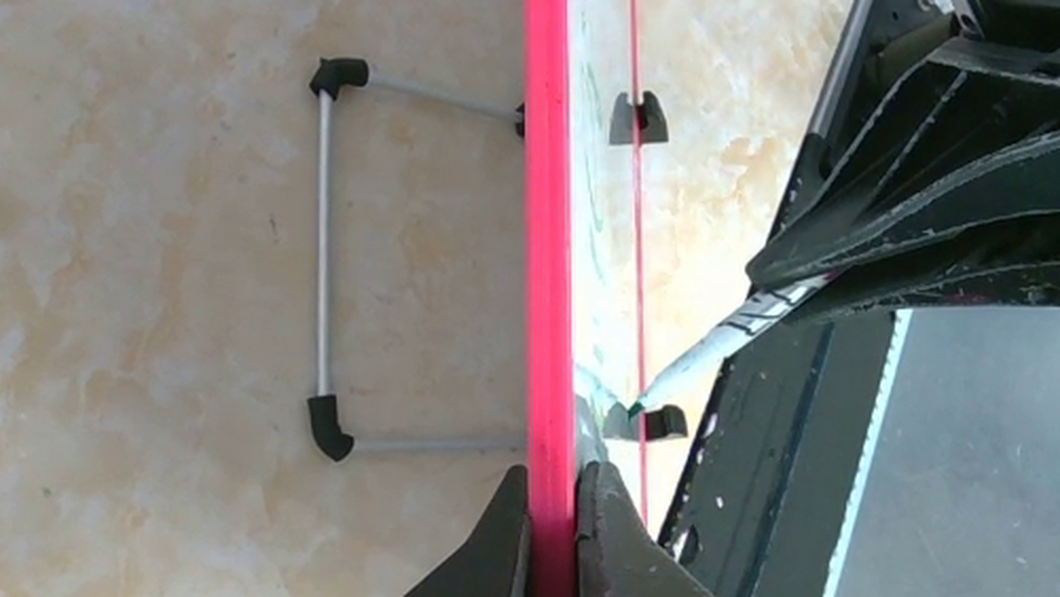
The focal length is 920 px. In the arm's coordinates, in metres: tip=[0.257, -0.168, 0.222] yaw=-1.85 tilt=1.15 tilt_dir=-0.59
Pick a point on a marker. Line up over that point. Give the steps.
Marker: pixel (766, 305)
Where the gripper would land: (219, 515)
Gap right in the picture ≈ 0.114 m
Gap up in the picture ≈ 0.061 m
Picture right, in the arm's axes = (cos(yaw), sin(yaw)) = (cos(-1.85), sin(-1.85)) = (-0.276, -0.961)
Picture up, in the arm's axes = (-sin(yaw), cos(yaw)) = (0.961, -0.276)
Move = gap right · picture right + gap up · picture up = 0.114 · (-0.276, -0.961) + 0.061 · (0.961, -0.276) = (0.027, -0.126) m
New position = tip + move = (0.257, -0.168) + (0.027, -0.126) = (0.284, -0.294) m
Distance to move = √(0.027² + (-0.126)²) = 0.129 m
Already lined up (within 0.02 m)? 0.129 ≥ 0.02, so no
